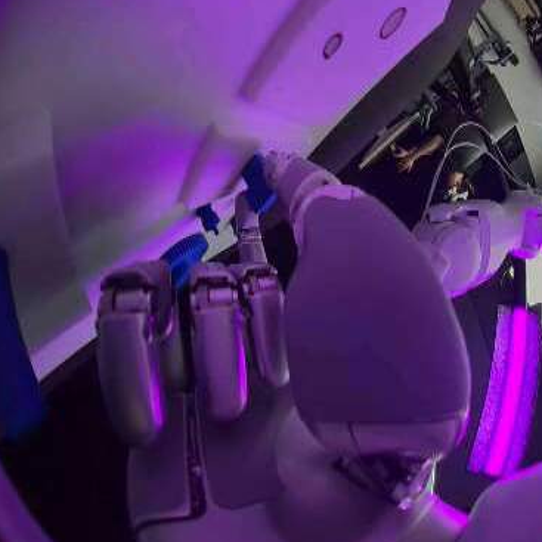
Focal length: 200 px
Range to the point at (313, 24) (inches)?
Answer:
Around 2.0 in.
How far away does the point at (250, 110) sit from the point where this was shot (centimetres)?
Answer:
It's roughly 8.7 cm from the lens.
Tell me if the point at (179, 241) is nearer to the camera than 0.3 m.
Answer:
yes
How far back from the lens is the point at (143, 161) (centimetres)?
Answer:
Approximately 7.0 cm.
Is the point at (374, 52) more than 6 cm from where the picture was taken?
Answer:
yes
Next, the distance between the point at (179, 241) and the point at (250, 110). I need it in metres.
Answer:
Roughly 0.115 m.
